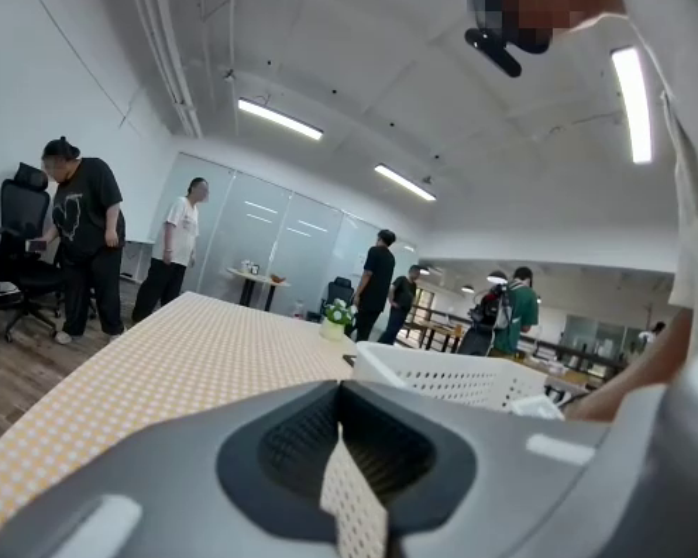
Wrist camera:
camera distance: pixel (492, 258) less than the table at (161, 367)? no
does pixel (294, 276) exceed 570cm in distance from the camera no
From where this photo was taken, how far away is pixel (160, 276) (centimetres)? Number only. 156.8
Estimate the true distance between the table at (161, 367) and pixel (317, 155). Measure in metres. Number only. 4.229
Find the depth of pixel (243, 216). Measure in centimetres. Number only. 322.6
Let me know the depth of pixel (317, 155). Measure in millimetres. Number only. 3678
